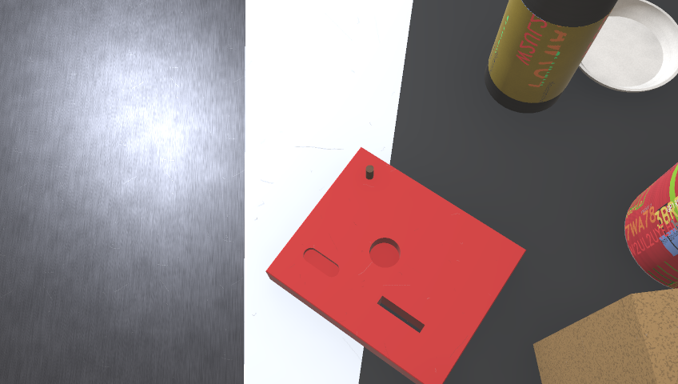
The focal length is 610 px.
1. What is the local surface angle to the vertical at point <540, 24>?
0°
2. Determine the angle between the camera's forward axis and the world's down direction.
22°
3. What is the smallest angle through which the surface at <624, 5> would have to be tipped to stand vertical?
36°
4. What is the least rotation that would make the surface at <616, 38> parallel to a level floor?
0°
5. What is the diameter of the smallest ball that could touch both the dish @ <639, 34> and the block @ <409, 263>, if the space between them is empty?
14.0 cm
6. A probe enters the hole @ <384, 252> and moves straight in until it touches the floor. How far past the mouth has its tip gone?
1.1 cm
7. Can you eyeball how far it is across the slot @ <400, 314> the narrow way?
0.6 cm
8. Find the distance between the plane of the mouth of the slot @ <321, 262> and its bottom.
0.4 cm
